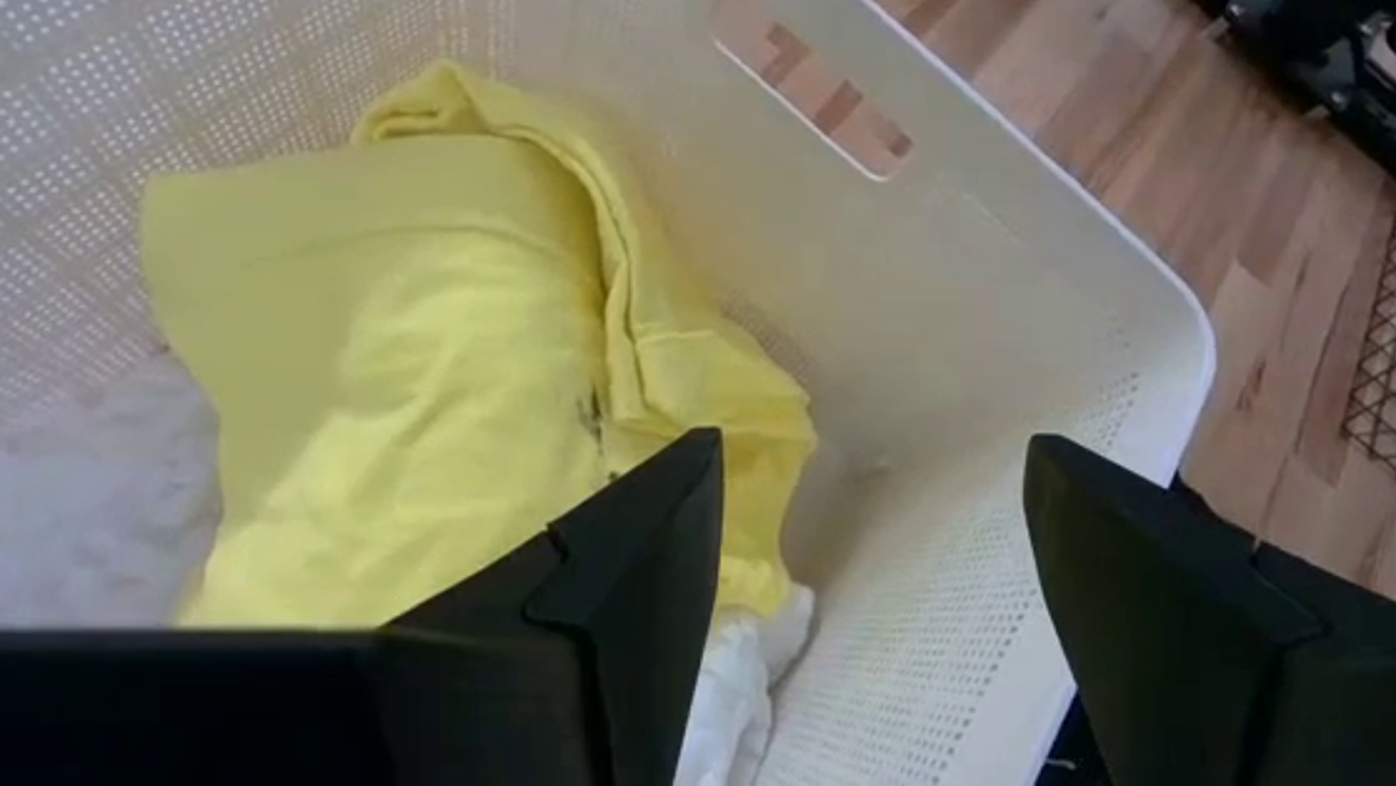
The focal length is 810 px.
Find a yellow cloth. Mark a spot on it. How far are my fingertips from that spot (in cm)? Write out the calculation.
Where the fingertips would meet: at (880, 483), depth ~ 11.0 cm
Yellow cloth: at (429, 361), depth ~ 22.8 cm
Forward = object depth - fingertip depth = 22.8 - 11.0 = 11.8 cm
Right of the fingertips ~ -11.6 cm
Down from the fingertips ~ -1.3 cm
Straight-line distance = sqrt(forward**2 + right**2 + down**2) = sqrt(11.8**2 + (-11.6)**2 + (-1.3)**2) = 16.6 cm
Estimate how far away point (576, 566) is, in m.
0.069
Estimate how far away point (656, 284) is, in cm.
27.5
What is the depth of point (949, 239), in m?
0.273
